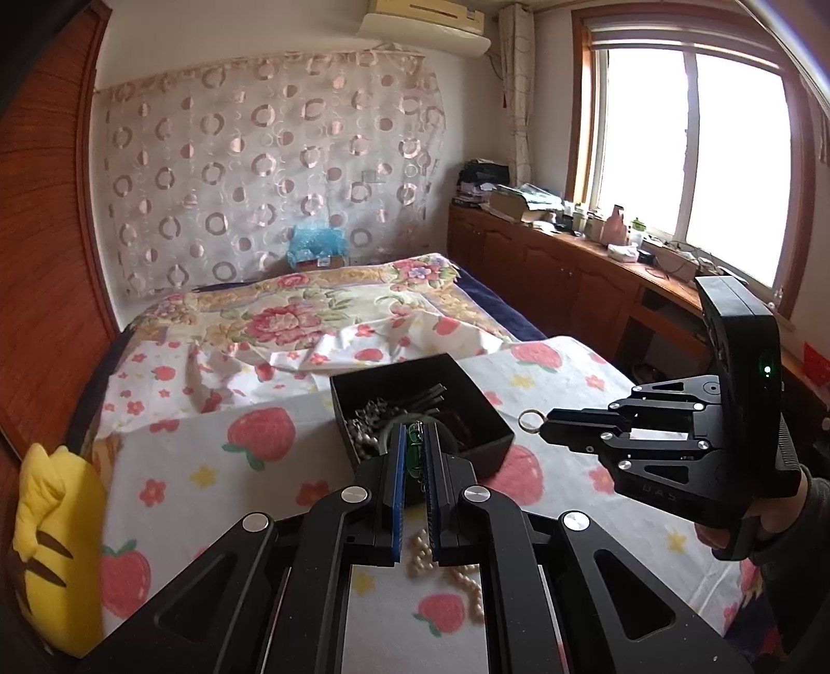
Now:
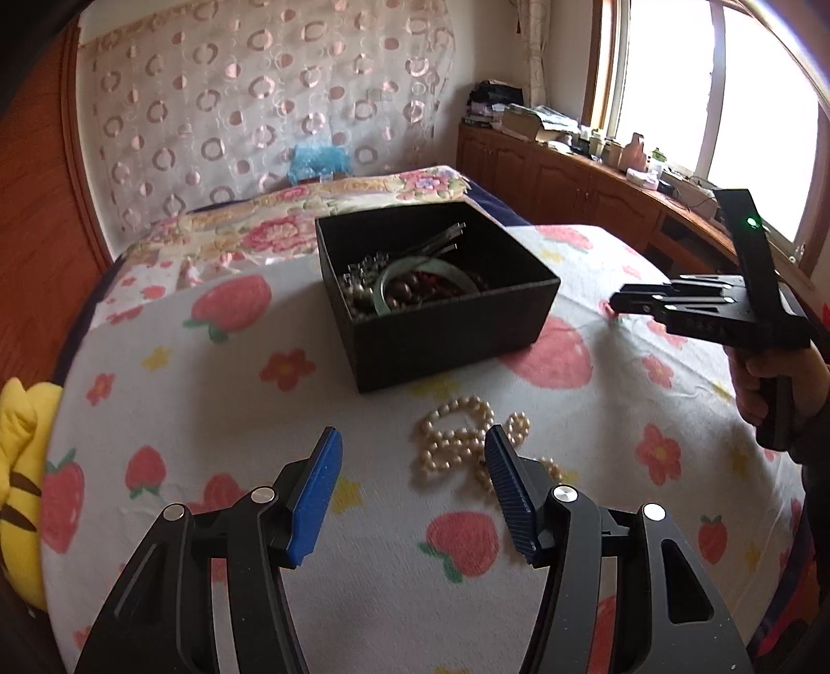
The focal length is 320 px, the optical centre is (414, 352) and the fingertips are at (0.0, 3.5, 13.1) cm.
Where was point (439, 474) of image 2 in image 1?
[426, 571]
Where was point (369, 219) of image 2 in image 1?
[372, 374]
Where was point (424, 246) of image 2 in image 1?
[414, 401]
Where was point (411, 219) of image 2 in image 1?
[404, 371]
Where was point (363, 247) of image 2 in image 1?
[367, 393]
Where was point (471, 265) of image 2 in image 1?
[453, 404]
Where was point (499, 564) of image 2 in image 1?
[465, 625]
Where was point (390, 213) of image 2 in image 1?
[388, 370]
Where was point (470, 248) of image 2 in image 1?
[451, 394]
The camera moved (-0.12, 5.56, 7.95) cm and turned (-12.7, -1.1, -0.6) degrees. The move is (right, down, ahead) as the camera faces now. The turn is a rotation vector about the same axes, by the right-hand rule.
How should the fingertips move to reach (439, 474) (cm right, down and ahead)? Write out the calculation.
In image 1: (426, 571)
Lens distortion: too large to triangulate
Depth ~ 15.0 cm
Right of the camera ~ 1.2 cm
Down from the camera ~ 6.0 cm
From the fingertips = (right, down, depth) - fingertips = (1.2, 6.0, 15.0) - (0.0, 3.5, 13.1) = (1.2, 2.5, 1.9) cm
Between the fingers? no
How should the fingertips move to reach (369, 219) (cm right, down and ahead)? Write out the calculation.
In image 1: (372, 374)
Lens distortion: too large to triangulate
Depth ~ 23.0 cm
Right of the camera ~ -3.5 cm
Down from the camera ~ -10.3 cm
From the fingertips = (right, down, depth) - fingertips = (-3.5, -10.3, 23.0) - (0.0, 3.5, 13.1) = (-3.5, -13.8, 9.9) cm
Between the fingers? no
